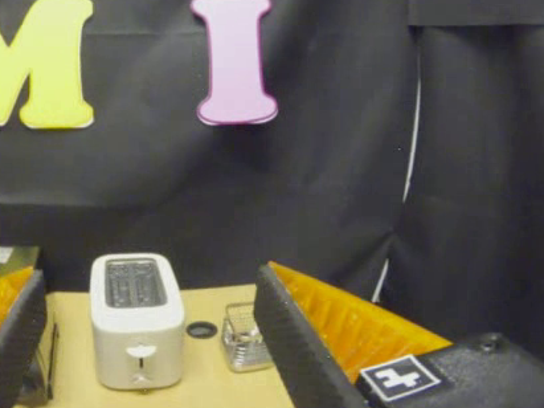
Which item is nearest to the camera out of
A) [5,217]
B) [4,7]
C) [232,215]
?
[4,7]

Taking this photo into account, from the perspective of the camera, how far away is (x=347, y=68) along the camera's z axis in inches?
35.64

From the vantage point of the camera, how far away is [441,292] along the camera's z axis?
3.030 ft

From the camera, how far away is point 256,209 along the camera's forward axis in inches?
36.71

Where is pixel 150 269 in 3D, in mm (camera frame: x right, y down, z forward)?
(-174, 115, 616)

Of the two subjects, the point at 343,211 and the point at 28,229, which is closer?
the point at 28,229

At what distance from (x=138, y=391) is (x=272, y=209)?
52.3 centimetres

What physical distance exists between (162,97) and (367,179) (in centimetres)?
52.1

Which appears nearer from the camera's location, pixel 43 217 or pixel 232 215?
pixel 43 217

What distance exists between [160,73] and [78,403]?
26.96 inches

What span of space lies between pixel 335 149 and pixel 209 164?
0.954 feet

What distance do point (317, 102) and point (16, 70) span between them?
0.640m

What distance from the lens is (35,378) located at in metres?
0.449

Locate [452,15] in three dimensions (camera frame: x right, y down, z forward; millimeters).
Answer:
(428, -417, 794)

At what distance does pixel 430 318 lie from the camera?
3.107 ft

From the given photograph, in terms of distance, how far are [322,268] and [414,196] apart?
11.47 inches

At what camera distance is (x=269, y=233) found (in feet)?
3.157

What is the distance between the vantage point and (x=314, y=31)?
858mm

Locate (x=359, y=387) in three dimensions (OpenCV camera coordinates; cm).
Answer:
(2.4, 5.0, 9.3)

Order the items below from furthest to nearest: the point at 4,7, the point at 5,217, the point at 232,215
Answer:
the point at 232,215, the point at 5,217, the point at 4,7

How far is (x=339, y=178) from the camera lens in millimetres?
976

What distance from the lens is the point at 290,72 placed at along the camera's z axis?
2.832 feet

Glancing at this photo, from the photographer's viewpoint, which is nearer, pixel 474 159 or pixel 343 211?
pixel 474 159
